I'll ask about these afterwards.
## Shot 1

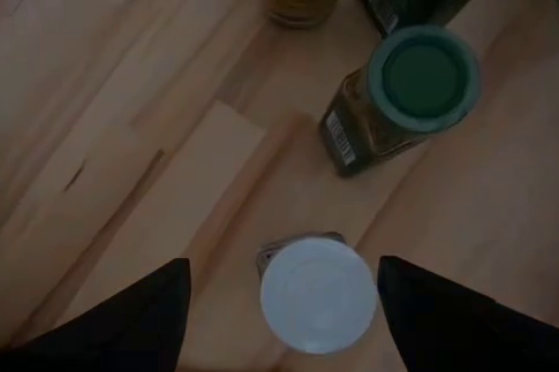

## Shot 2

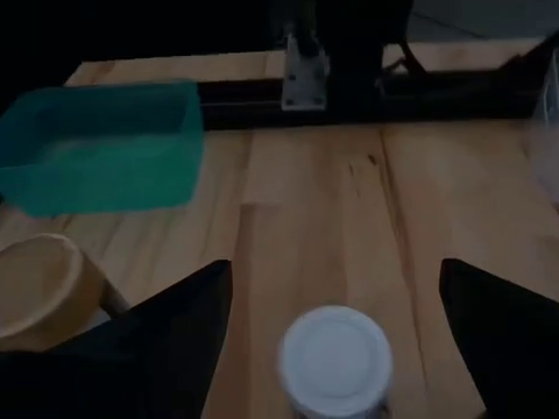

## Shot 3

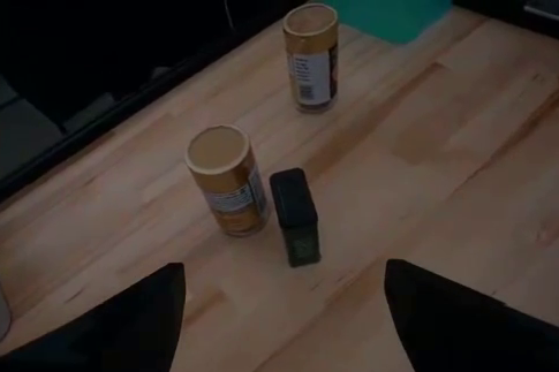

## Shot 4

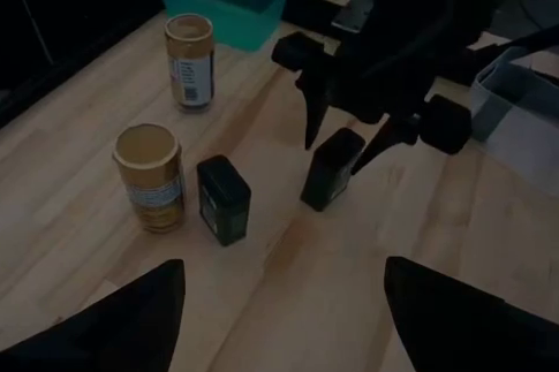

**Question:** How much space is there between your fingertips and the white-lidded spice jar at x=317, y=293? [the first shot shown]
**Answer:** 4 cm

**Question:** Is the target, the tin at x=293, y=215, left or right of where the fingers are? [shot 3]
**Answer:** Right

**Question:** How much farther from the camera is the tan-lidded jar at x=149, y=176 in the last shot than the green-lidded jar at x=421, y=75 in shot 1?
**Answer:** 18 cm

